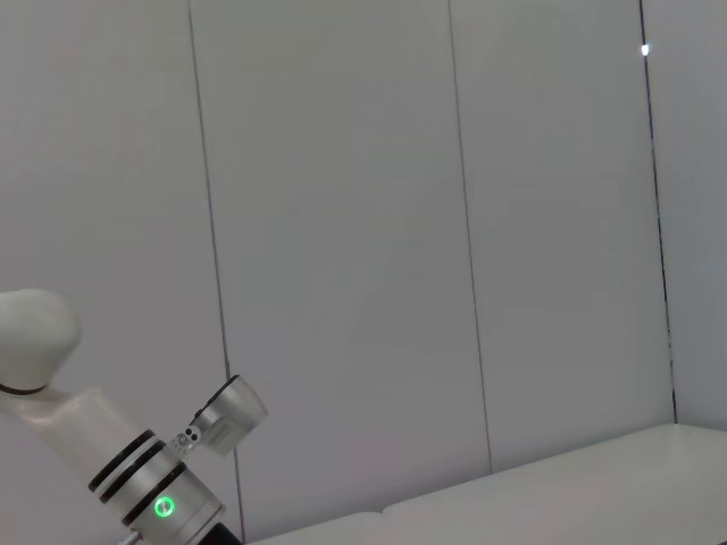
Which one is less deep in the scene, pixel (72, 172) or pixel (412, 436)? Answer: pixel (72, 172)
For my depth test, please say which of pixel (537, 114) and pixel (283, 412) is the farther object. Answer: Pixel (537, 114) is more distant.
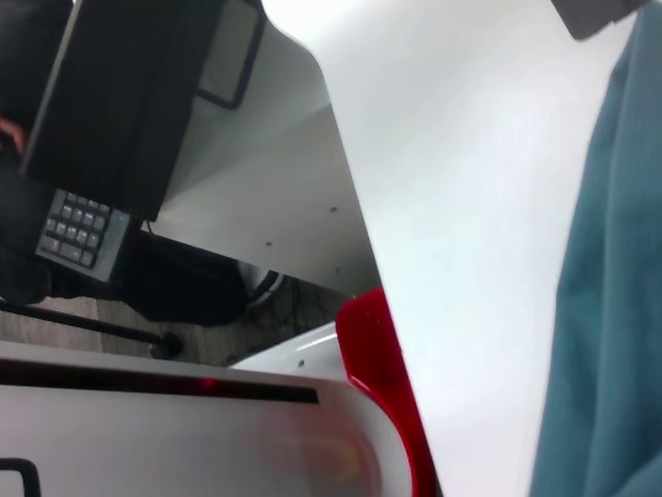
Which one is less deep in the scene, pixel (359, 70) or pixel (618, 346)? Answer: pixel (618, 346)
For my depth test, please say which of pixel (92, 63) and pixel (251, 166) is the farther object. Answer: Pixel (251, 166) is more distant.
